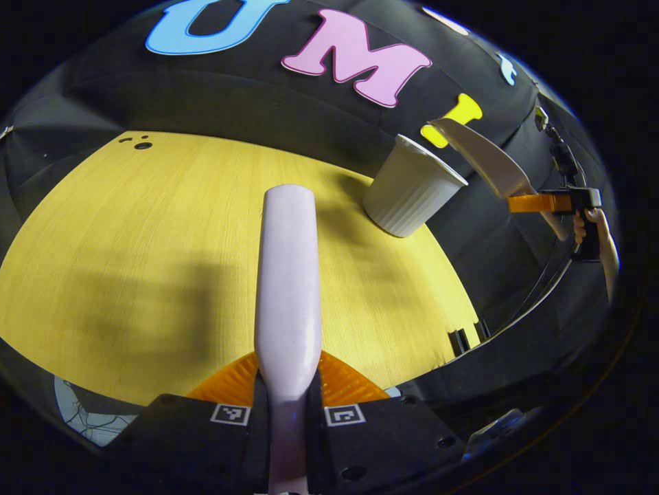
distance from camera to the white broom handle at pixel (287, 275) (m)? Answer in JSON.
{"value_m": 0.114}
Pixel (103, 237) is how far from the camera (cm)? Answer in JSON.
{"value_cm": 19.1}
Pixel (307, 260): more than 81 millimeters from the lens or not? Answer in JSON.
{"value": true}
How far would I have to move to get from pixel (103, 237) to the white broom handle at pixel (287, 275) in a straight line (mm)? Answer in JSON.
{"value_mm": 314}
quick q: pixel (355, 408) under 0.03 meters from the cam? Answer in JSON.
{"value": false}
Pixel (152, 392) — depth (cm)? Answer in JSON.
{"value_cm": 12.1}
